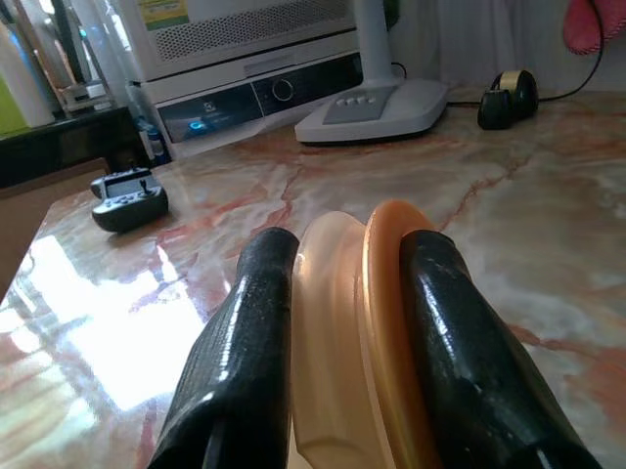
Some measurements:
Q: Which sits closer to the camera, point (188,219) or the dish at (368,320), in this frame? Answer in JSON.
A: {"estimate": "dish at (368,320)"}
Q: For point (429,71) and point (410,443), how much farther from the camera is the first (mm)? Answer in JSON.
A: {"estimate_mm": 887}
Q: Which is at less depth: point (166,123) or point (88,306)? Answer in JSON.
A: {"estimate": "point (88,306)"}
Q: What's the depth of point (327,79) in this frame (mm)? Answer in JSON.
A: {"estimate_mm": 959}
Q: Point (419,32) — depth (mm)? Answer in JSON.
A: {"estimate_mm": 941}
